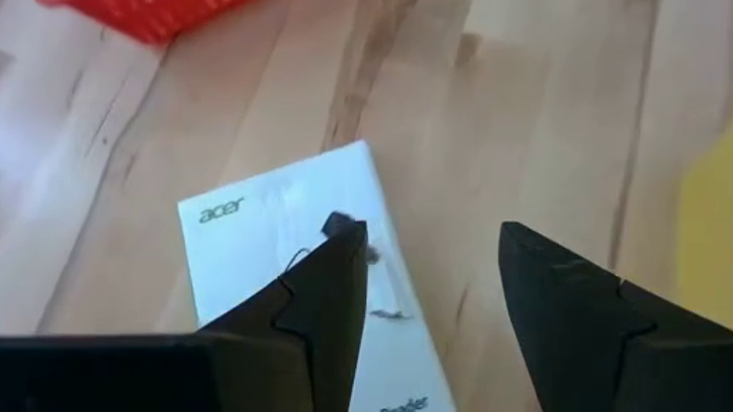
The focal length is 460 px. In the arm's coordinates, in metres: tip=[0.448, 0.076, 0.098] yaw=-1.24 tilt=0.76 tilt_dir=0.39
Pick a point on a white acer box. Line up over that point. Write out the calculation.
White acer box: at (252, 221)
Where the gripper would land: (431, 290)
Gap right in the picture ≈ -0.072 m
Gap up in the picture ≈ 0.026 m
Picture right, in the arm's axes = (cos(yaw), sin(yaw)) = (cos(-1.24), sin(-1.24)) = (0.325, -0.946)
Picture up, in the arm's axes = (-sin(yaw), cos(yaw)) = (0.946, 0.325)
Move = gap right × picture right + gap up × picture up = -0.072 × (0.325, -0.946) + 0.026 × (0.946, 0.325) = (0.001, 0.077) m
New position = tip + move = (0.448, 0.076) + (0.001, 0.077) = (0.449, 0.153) m
Distance to move = √(0.001² + 0.077²) = 0.077 m
Lined up to begin with (within 0.02 m)? 0.077 ≥ 0.02, so no
